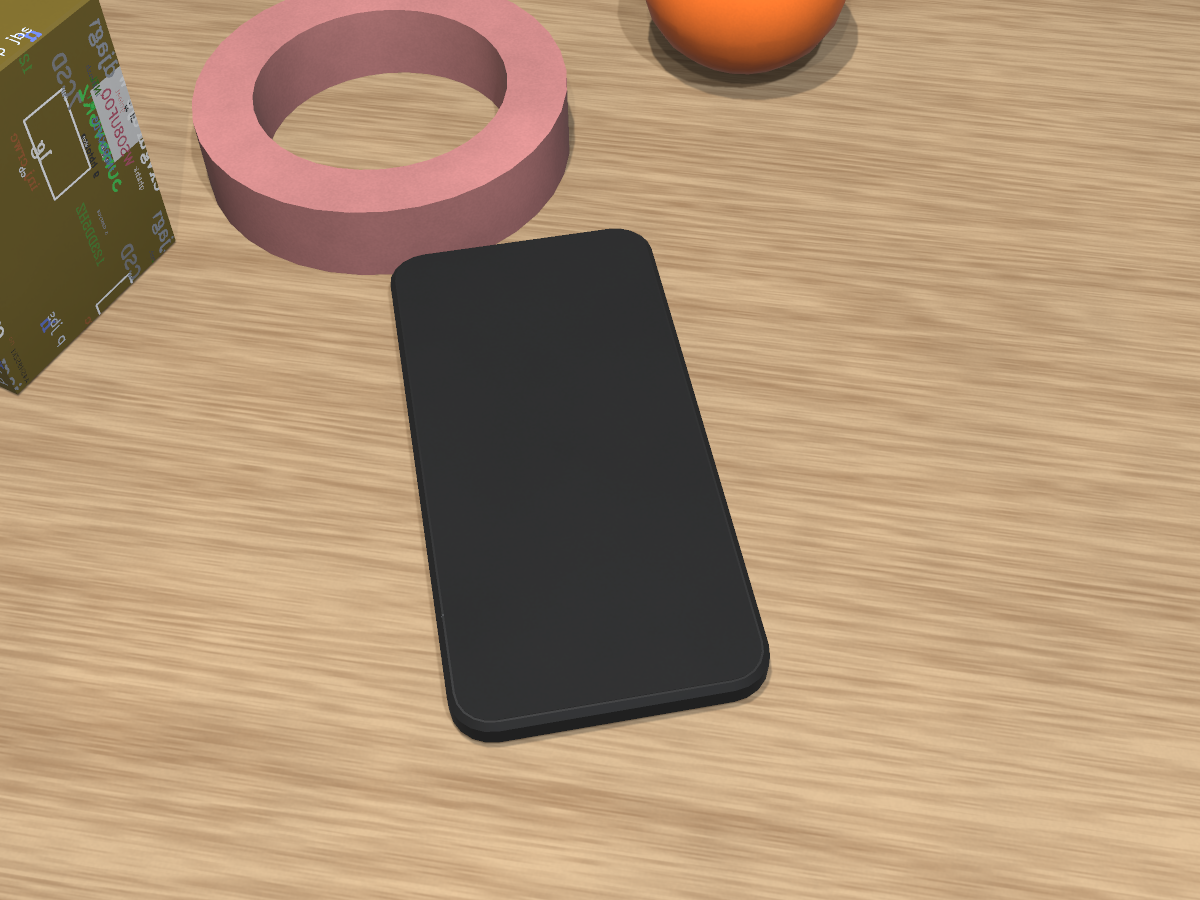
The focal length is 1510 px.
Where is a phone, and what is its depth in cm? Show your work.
Pixel: (568, 491)
Edges: (420, 504), (714, 462)
Apparent size = √((714 - 420)² + (504 - 462)²) = 297 px
Actual size ≈ 7.4 cm
Depth = focal length · actual size / apparent size = 1510 · 7.4 / 297 = 37.6 cm
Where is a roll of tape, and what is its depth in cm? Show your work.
Pixel: (389, 201)
Edges: (197, 137), (568, 137)
Apparent size = 568 - 197 = 371 px
Actual size ≈ 10.8 cm
Depth = focal length · actual size / apparent size = 1510 · 10.8 / 371 = 44.0 cm
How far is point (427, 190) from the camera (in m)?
0.422
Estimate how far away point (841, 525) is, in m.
0.377
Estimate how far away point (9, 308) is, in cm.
39.3
